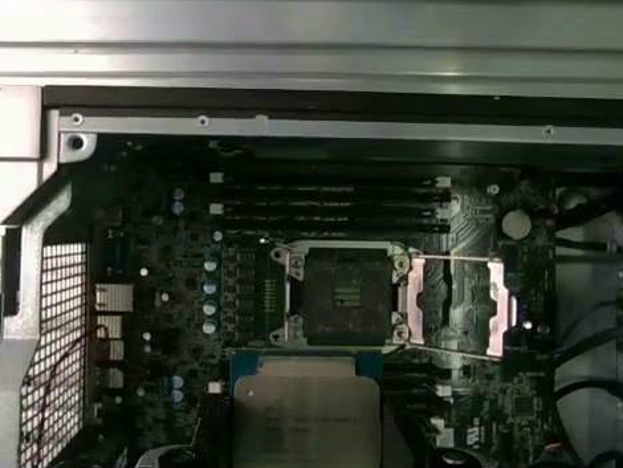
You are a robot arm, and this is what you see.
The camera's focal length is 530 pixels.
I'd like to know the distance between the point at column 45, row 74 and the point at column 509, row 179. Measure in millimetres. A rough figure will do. Approx. 336 millimeters
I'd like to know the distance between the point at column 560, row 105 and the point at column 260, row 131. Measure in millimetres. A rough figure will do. Approx. 120 millimeters
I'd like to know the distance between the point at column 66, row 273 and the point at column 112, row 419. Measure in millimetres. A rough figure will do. Approx. 114 millimeters
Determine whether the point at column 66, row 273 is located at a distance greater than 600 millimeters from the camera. No
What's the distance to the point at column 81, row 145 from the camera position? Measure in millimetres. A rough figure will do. Approx. 203 millimeters
